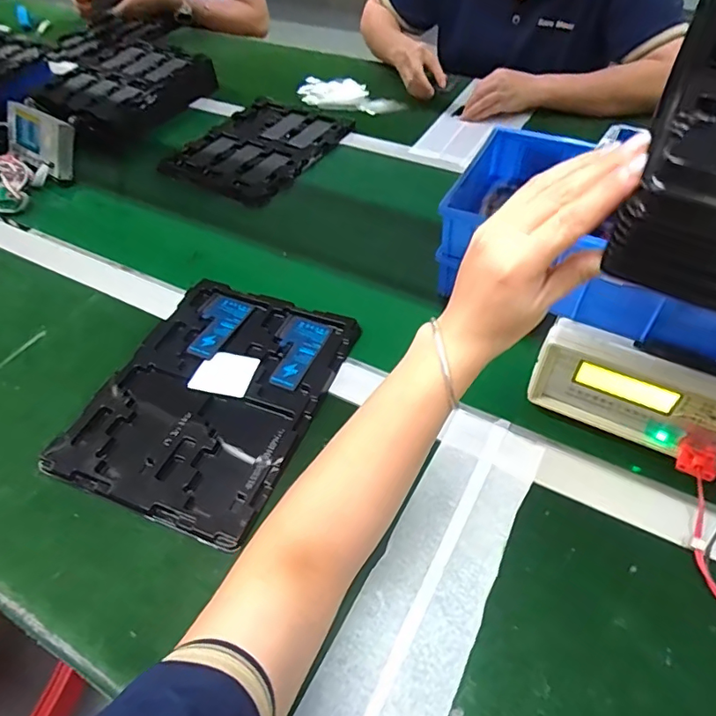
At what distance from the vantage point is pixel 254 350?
1.819ft

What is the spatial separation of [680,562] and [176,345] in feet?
1.714

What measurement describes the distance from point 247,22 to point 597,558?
57.12 inches

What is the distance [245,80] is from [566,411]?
3.112ft

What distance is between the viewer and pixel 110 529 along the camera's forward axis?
430 mm

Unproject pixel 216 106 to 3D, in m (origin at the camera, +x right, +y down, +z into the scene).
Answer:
(-0.262, -0.466, 0.932)

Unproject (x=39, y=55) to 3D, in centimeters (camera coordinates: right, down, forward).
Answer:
(-65.3, -62.0, 103.3)

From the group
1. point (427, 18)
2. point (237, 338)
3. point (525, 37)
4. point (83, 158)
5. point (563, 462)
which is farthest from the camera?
point (427, 18)

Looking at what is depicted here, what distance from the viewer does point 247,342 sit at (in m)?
0.561

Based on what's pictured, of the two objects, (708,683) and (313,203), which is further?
(313,203)

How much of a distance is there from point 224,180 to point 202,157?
0.268 ft

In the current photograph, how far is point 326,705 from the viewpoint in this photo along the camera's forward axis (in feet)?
1.140

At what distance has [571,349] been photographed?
0.427 m

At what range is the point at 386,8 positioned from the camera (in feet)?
3.404

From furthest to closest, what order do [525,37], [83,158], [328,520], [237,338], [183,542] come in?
[525,37] > [83,158] > [237,338] > [183,542] > [328,520]

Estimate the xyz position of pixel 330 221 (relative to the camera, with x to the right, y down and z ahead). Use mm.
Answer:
(-41, -207, 762)

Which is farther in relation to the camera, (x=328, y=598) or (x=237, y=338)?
(x=237, y=338)

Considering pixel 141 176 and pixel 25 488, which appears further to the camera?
pixel 141 176

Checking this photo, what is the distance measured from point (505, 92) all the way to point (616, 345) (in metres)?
0.602

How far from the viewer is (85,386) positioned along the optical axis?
0.565 m

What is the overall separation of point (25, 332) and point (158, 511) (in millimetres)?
313

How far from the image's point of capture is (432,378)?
12.86 inches

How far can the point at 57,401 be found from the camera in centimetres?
53.9
